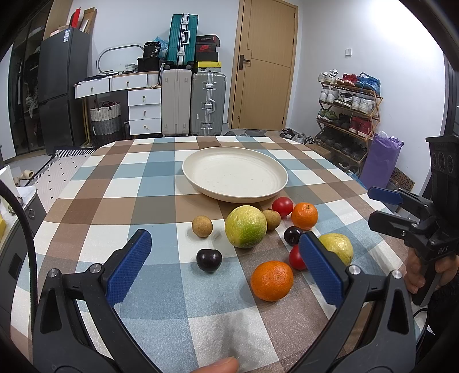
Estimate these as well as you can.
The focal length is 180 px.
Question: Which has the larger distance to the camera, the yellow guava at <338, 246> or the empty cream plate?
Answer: the empty cream plate

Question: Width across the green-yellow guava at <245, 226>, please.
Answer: 2.1 inches

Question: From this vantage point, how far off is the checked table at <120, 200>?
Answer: 11.3 inches

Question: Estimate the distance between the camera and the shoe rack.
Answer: 61.3 inches

